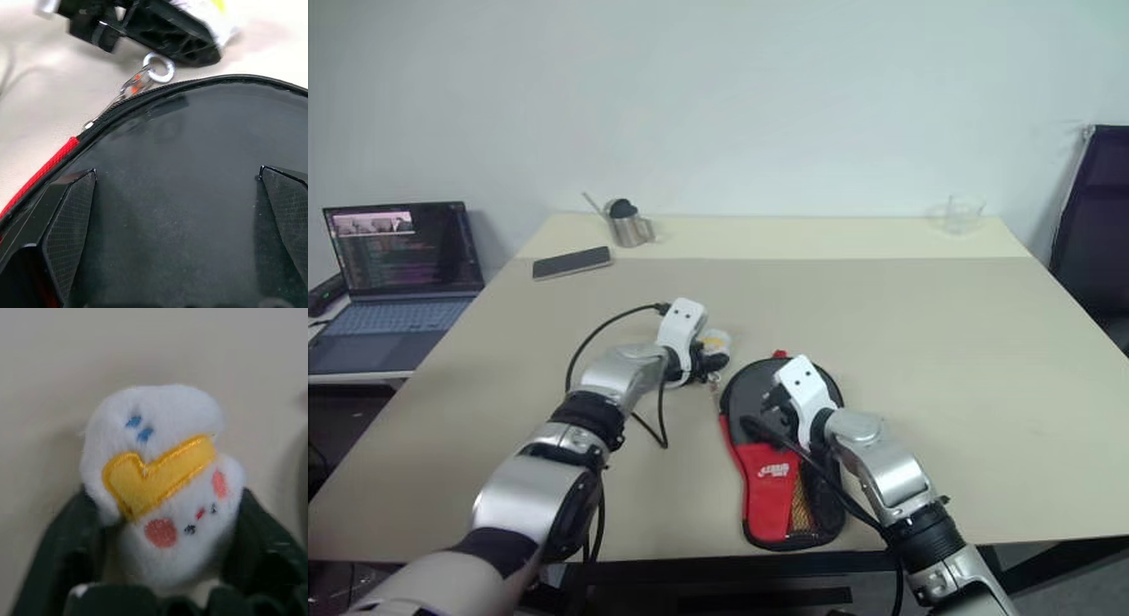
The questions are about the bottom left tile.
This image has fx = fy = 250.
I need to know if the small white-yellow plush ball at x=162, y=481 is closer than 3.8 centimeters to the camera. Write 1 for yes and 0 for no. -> 0
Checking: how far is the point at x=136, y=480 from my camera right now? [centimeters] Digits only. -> 7.5
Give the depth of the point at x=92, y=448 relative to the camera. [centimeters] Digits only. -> 8.0
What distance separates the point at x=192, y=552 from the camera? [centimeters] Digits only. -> 7.5
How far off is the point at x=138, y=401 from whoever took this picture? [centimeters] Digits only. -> 8.3
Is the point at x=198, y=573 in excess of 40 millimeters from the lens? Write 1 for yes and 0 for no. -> 1
